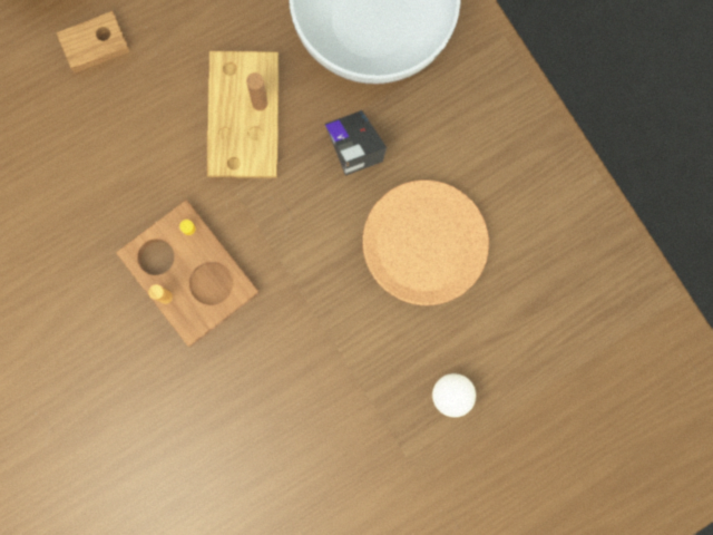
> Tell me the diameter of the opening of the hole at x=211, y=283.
2 in
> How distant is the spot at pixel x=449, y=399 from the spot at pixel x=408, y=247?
6 in
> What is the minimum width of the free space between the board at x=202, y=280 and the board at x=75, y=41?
7 in
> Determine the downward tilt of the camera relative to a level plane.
82°
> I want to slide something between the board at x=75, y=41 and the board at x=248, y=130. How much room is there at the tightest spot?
3 in
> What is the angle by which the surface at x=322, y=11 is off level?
30°
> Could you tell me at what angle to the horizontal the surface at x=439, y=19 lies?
48°
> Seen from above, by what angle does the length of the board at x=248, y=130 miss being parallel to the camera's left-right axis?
90°
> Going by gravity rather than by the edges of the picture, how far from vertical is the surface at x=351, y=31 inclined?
90°
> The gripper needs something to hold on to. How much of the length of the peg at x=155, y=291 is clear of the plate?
2 in
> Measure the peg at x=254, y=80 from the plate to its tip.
3 in
